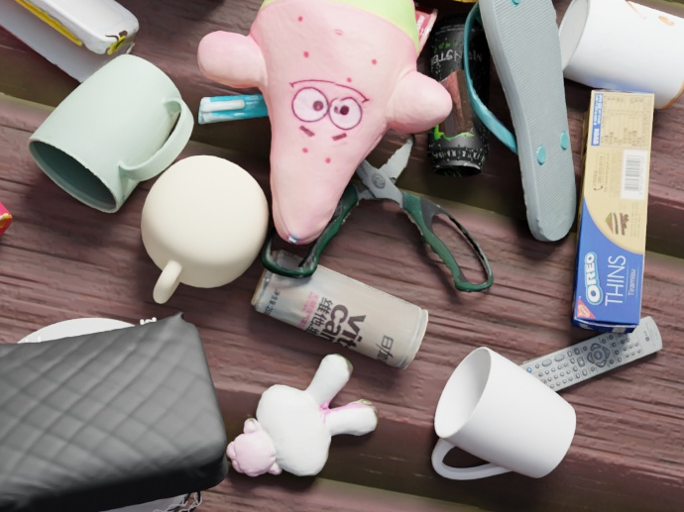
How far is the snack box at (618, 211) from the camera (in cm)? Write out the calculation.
Endpoints: (621, 91), (604, 332)
Real size ≈ 21.1 cm
Size in the image = √((621 − 604)² + (332 − 91)²) = 242 px
Focal length ≈ 910 px
Depth = focal length × real size ÷ size in the image = 910 × 21.1 ÷ 242 = 79.3 cm
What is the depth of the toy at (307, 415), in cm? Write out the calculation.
Endpoints: (238, 472), (365, 401)
Real size ≈ 11.6 cm
Size in the image = √((365 − 238)² + (472 − 401)²) = 145 px
Depth = focal length × real size ÷ size in the image = 910 × 11.6 ÷ 145 = 72.8 cm
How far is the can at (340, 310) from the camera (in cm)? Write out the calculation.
Endpoints: (260, 277), (422, 342)
Real size ≈ 14.1 cm
Size in the image = √((422 − 260)² + (342 − 277)²) = 175 px
Depth = focal length × real size ÷ size in the image = 910 × 14.1 ÷ 175 = 73.3 cm
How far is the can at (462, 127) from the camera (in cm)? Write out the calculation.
Endpoints: (458, 15), (458, 176)
Real size ≈ 13.9 cm
Size in the image = 176 − 15 = 161 px
Depth = focal length × real size ÷ size in the image = 910 × 13.9 ÷ 161 = 78.6 cm
